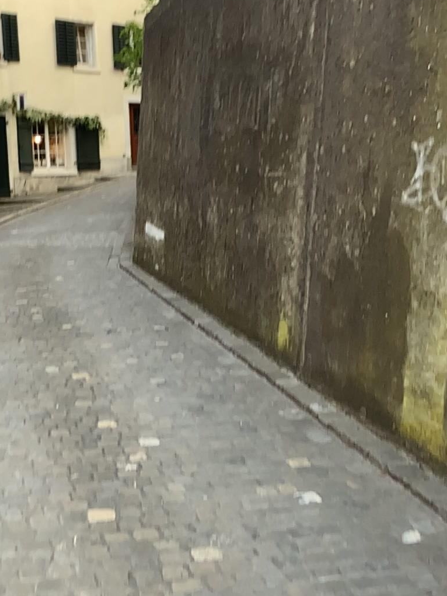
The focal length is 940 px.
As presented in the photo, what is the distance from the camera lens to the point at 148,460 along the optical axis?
4.25 meters

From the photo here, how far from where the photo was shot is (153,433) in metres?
4.62

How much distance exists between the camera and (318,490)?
3.92m

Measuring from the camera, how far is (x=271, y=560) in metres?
3.28

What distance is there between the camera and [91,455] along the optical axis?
428 cm

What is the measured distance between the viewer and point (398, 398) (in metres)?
4.40

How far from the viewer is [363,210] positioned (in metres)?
4.82

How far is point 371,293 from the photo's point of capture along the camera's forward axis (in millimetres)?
4697

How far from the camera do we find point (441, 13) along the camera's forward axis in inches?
161
